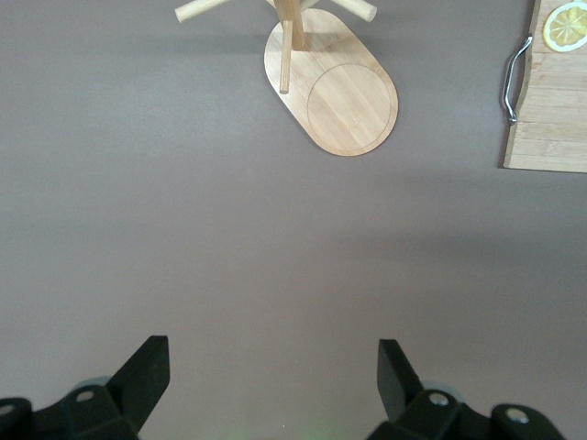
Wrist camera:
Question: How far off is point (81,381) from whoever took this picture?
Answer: 66 cm

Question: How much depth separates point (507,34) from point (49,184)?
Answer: 9 cm

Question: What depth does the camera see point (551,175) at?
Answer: 53 cm

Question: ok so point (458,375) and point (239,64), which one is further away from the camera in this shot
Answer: point (458,375)

